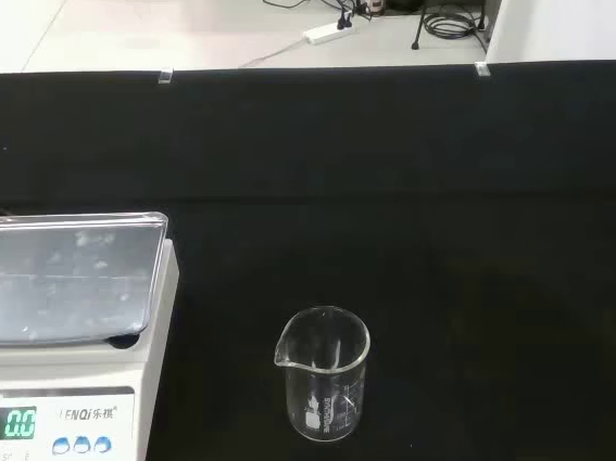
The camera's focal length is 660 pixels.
- distance from camera to point x=153, y=125?
(A) 915 mm
(B) 1687 mm
(C) 3108 mm
- (A) 915 mm
- Relative to the camera, is point x=255, y=123 farther off than point x=344, y=252?
(A) No
(B) Yes
- (B) Yes
- Is it the case that point x=103, y=10 is closer to the camera than point x=215, y=123?
(A) Yes
(B) No
- (B) No
- How far does the camera sit from point x=225, y=135?
(A) 899 mm
(B) 1651 mm
(C) 3032 mm
(D) 489 mm
- (A) 899 mm
- depth from camera for point x=107, y=181
(A) 817 mm
(B) 394 mm
- (A) 817 mm
